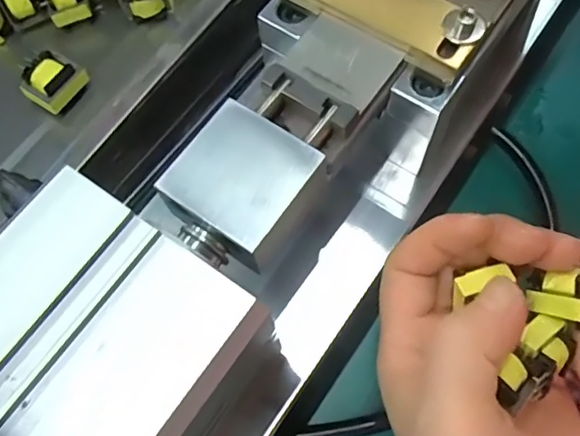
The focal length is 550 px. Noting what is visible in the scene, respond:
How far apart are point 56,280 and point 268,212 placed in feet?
0.208

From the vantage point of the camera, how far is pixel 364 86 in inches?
7.62

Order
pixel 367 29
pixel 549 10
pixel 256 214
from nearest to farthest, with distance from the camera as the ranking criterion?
1. pixel 256 214
2. pixel 367 29
3. pixel 549 10

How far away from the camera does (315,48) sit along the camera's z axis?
198 millimetres

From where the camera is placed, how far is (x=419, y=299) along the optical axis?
0.197 metres

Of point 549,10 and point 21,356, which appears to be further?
point 549,10

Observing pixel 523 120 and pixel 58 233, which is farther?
pixel 523 120

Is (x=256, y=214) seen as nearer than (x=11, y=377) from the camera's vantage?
No

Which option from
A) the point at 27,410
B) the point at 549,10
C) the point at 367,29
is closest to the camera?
the point at 27,410

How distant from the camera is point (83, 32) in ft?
0.977

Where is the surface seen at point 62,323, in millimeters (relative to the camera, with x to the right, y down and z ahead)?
(-59, 27, 142)

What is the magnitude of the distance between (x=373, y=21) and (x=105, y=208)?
117mm

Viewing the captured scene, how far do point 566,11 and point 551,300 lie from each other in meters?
0.256

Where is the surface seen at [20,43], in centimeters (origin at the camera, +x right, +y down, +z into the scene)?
(-14.5, -9.4, 29.4)

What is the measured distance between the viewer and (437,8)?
19.8cm

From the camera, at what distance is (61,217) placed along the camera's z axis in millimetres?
150

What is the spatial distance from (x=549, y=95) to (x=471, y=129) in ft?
0.540

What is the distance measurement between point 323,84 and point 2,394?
13.7 centimetres

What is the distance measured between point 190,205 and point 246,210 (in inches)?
0.69

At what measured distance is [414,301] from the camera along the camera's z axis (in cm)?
19.7

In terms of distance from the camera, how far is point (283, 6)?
21.4cm

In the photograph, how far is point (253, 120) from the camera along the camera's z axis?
0.180 meters

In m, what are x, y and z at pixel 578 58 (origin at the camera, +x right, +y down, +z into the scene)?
(0.196, -0.108, 0.371)
